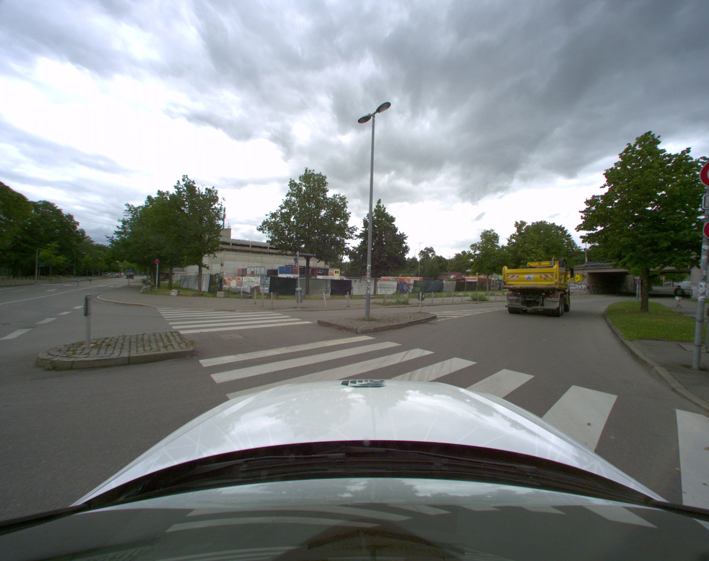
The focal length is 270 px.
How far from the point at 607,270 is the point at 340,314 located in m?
61.7

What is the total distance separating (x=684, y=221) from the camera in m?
11.9

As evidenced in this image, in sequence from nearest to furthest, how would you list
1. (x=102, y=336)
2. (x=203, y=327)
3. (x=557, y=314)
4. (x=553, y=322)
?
(x=102, y=336) < (x=203, y=327) < (x=553, y=322) < (x=557, y=314)

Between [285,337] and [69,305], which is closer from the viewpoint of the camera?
[285,337]

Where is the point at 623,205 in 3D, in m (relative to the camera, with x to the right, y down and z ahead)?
(13.41, -3.69, 13.48)

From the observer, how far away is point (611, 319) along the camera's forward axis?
1160 cm

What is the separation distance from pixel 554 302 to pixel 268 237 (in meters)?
19.7

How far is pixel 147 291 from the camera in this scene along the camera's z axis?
23.7 meters

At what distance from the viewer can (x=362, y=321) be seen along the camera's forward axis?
32.1ft

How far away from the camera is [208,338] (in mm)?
7353

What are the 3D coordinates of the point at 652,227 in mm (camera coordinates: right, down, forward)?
(15382, -2656, 13910)

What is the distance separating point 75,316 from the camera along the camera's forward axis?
11.0 metres

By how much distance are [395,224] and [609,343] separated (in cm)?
2357

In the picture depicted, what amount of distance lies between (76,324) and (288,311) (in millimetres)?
7705

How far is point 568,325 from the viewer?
10.8 metres

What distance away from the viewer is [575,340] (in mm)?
7637

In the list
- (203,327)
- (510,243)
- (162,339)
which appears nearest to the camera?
(162,339)

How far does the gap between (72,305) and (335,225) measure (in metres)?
18.6

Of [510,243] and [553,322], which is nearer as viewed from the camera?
[553,322]

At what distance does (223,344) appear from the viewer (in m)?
6.64

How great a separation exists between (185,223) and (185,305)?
10.8m

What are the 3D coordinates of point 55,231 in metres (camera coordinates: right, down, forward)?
(-66.55, -10.11, 57.99)

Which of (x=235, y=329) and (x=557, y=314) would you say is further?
(x=557, y=314)
